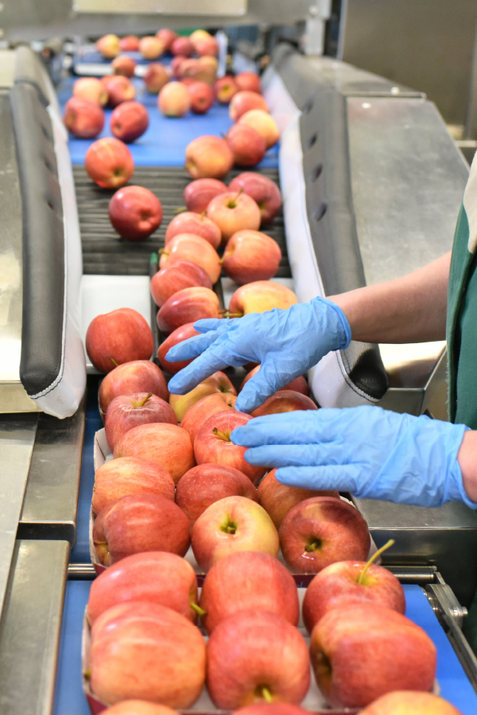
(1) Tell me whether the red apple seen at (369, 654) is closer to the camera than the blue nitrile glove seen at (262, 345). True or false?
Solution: true
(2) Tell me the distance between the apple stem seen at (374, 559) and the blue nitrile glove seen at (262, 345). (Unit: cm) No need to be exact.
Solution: 20 cm
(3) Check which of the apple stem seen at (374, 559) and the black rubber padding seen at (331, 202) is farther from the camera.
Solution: the black rubber padding
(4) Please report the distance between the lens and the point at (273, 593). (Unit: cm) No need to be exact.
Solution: 60 cm
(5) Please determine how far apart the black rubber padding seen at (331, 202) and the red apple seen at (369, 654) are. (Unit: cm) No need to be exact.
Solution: 51 cm
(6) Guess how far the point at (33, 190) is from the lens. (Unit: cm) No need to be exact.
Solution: 91 cm
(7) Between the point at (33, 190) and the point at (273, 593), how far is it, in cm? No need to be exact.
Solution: 48 cm
